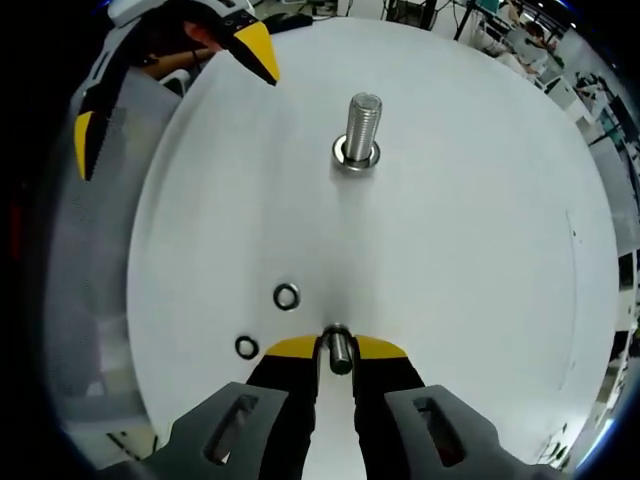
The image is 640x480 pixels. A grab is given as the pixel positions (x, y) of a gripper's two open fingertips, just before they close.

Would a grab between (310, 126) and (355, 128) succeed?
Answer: No

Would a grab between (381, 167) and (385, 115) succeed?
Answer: Yes

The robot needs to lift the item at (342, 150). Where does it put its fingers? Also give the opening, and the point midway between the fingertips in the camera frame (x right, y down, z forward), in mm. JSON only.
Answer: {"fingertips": [[330, 129], [390, 141]], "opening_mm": 40, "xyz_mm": [22, -73, 126]}

